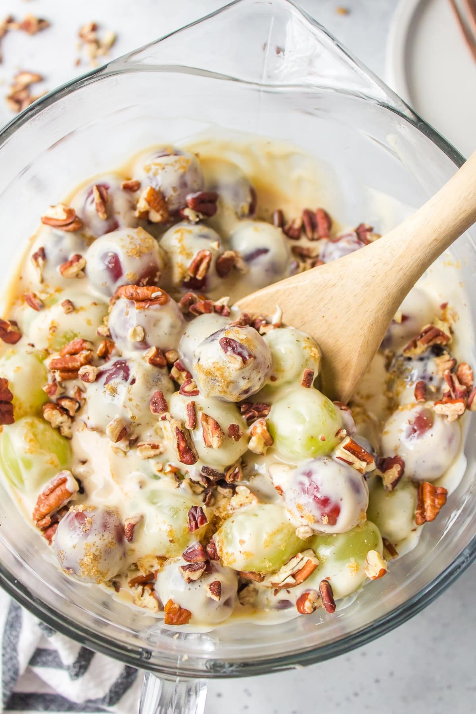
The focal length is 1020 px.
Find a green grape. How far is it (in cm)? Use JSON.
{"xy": [258, 539], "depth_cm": 28.4}
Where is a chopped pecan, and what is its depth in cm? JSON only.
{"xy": [55, 497], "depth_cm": 29.9}
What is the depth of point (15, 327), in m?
0.33
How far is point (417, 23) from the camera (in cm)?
37.8
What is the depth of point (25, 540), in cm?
31.6
